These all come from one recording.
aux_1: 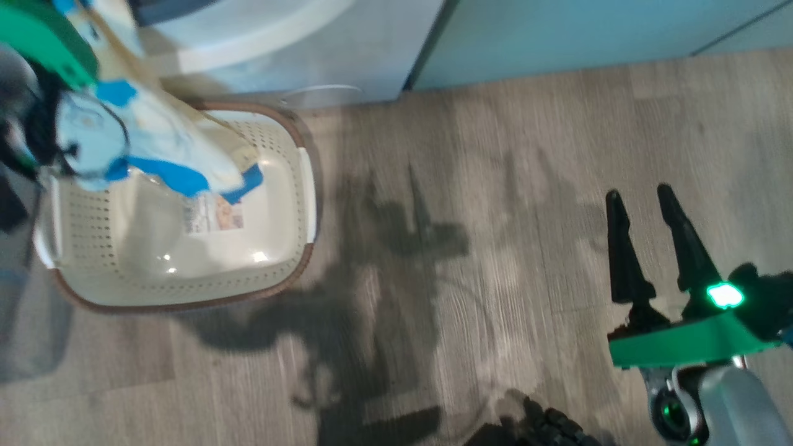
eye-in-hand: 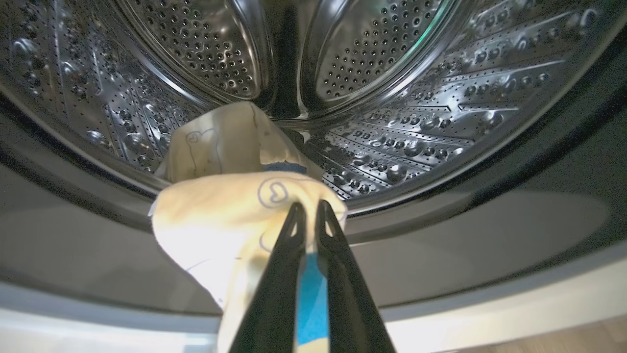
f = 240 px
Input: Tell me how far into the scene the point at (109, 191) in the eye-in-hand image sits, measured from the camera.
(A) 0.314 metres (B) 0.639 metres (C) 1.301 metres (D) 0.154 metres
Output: (D)
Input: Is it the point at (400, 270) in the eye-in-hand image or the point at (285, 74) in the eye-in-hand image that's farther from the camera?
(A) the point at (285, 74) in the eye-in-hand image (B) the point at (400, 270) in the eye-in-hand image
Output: (A)
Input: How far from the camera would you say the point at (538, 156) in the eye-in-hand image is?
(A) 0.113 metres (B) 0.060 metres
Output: (A)
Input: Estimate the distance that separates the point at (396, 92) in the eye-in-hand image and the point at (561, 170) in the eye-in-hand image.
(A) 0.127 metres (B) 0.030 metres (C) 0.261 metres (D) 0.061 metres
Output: (C)
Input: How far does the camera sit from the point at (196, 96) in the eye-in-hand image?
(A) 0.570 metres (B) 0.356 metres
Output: (B)
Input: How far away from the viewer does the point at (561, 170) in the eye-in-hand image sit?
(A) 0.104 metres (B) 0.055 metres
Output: (A)
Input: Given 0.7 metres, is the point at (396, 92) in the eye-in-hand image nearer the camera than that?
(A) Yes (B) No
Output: (A)
